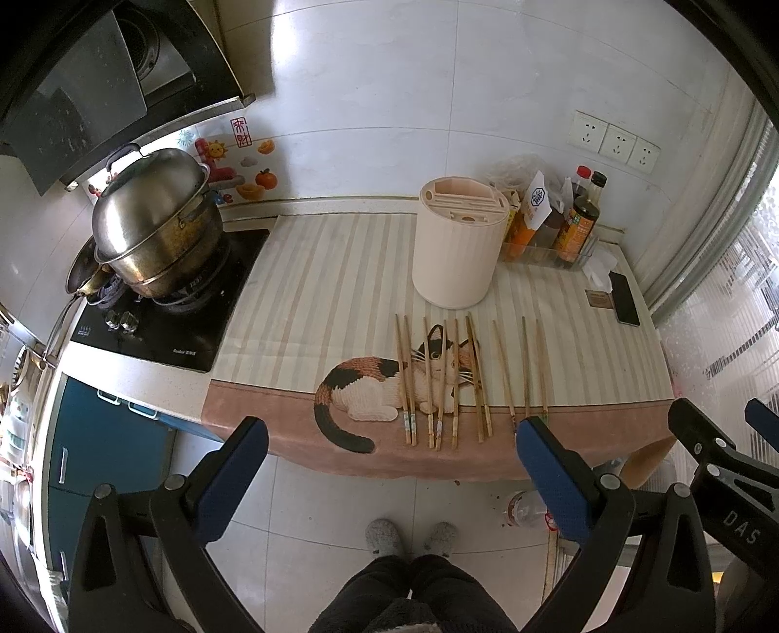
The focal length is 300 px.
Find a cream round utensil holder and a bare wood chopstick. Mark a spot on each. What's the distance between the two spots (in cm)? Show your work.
Cream round utensil holder: pixel (461, 216), depth: about 40.5 cm
Bare wood chopstick: pixel (407, 420), depth: about 44.7 cm
Difference across the image: about 31.7 cm
Depth difference = 44.7 - 40.5 = 4.2 cm
Straight-line distance = sqrt(difference across the image^2 + depth difference^2) = sqrt(31.7^2 + 4.2^2) = 32.0 cm
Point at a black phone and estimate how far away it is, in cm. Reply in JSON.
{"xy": [621, 288], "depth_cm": 56.9}
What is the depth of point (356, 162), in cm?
59.7
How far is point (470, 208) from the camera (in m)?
0.408
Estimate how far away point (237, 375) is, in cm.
49.1
